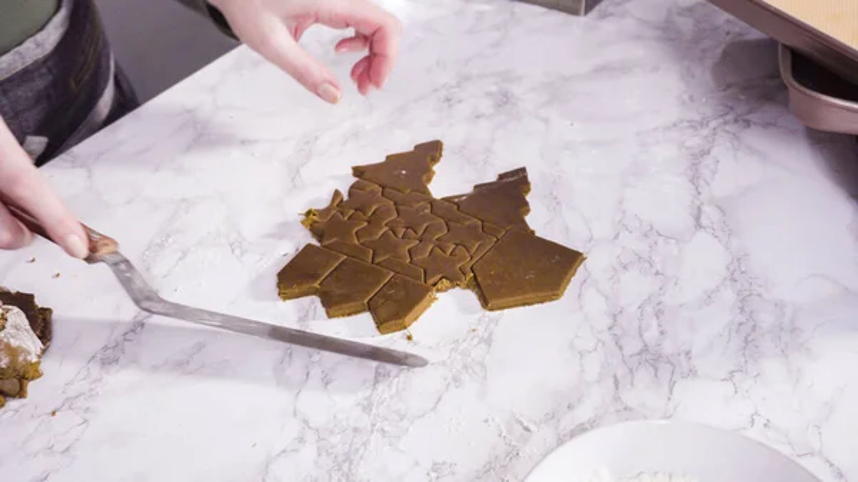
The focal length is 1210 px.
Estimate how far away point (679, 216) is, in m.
0.788
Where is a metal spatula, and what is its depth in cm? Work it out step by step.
Location: (210, 318)
Opposite edges: (7, 206), (425, 364)
Size in pixels = √((425 - 7)² + (364 - 206)²) = 447 px
Real size ≈ 27.2 cm
Depth = focal length · real size / size in pixels = 1210 · 27.2 / 447 = 73.6 cm
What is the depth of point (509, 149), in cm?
85.4
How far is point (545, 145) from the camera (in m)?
0.853
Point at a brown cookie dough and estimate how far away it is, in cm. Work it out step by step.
Location: (423, 246)
Opposite edges: (278, 275), (578, 252)
Size in pixels = √((578 - 278)² + (275 - 252)²) = 301 px
Real size ≈ 19.3 cm
Depth = focal length · real size / size in pixels = 1210 · 19.3 / 301 = 77.6 cm
